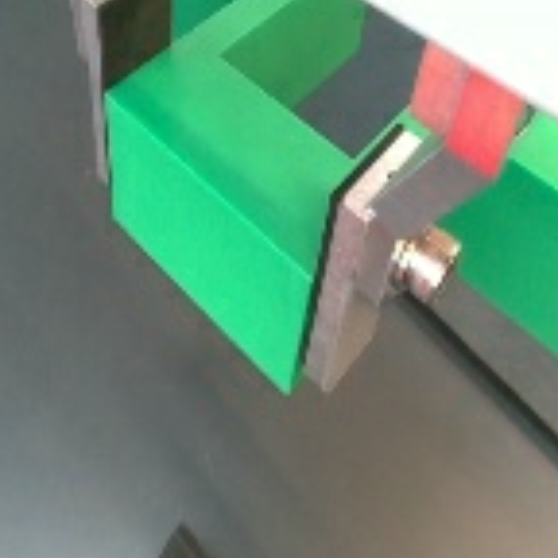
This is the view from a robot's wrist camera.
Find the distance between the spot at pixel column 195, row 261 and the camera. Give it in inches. 5.9 inches
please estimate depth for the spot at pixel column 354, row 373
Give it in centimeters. 29.6 centimeters
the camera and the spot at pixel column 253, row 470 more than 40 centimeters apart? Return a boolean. false
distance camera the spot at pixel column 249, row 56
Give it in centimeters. 17.5 centimeters
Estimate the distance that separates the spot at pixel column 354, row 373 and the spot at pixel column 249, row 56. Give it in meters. 0.151 meters
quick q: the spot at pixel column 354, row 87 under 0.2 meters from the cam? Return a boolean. false
